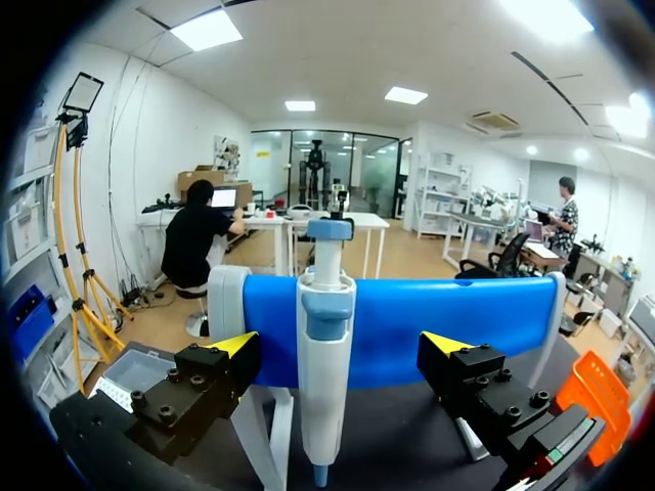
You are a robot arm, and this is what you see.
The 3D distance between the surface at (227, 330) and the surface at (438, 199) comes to 4.65m.
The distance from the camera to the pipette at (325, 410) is 0.08m.
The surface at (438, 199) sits 4.06m from the camera.
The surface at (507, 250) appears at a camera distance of 1.11m.
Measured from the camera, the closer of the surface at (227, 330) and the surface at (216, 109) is the surface at (227, 330).
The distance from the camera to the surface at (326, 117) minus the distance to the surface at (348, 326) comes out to 4.37m.
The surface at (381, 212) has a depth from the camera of 5.74m.
